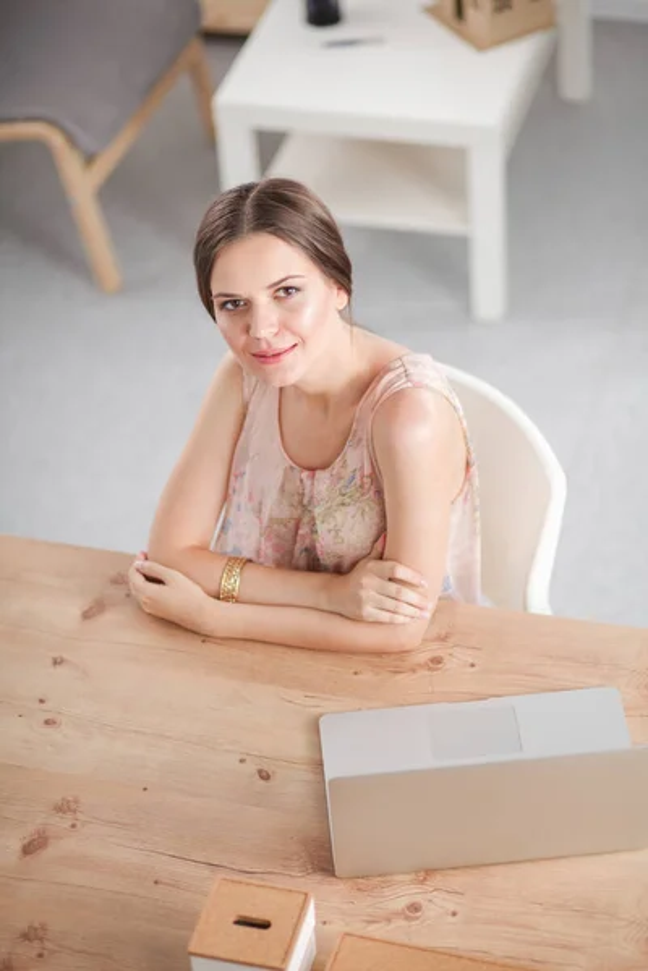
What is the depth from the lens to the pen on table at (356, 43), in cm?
396.5
